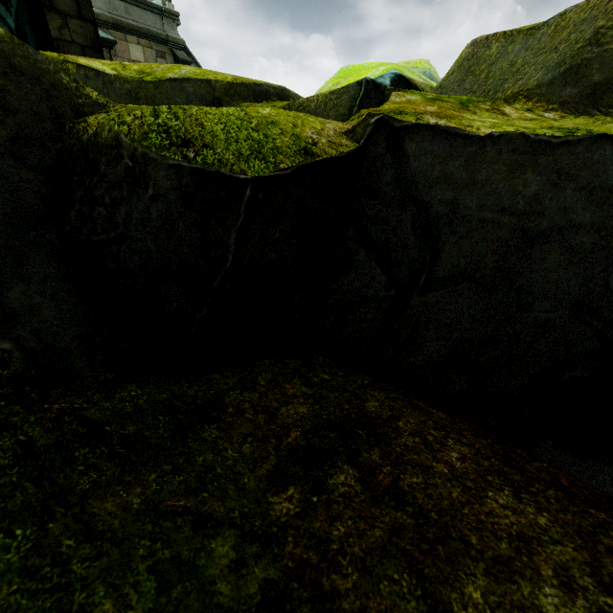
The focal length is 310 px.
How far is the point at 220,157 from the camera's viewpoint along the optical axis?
1011 millimetres

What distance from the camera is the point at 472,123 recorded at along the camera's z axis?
4.32 feet

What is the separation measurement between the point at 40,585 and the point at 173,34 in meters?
20.0

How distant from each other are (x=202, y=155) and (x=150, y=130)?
0.19m

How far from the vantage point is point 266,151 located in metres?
1.06

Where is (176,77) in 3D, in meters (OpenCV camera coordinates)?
(-1.01, -1.78, 2.38)

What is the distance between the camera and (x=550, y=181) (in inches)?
49.6

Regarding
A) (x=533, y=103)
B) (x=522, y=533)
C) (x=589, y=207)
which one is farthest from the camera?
(x=533, y=103)

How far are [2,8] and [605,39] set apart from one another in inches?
368

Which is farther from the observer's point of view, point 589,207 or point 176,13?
point 176,13

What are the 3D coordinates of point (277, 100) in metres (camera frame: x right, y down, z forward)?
(-0.26, -1.87, 2.78)

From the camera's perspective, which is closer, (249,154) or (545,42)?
(249,154)

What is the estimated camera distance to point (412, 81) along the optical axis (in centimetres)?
319

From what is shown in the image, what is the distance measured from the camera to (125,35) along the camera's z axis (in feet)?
42.6

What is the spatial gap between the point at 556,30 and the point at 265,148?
82.7 inches

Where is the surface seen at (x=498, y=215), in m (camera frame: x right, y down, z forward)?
(0.82, -0.39, 1.31)

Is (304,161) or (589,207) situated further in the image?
(589,207)

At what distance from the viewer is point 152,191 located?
0.99 metres

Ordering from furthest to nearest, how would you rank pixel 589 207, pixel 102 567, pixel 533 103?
1. pixel 533 103
2. pixel 589 207
3. pixel 102 567

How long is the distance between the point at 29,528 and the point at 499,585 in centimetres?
108

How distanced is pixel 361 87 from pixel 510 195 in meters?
1.14

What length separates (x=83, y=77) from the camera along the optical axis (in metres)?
2.23

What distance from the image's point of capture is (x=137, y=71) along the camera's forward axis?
2.43 m
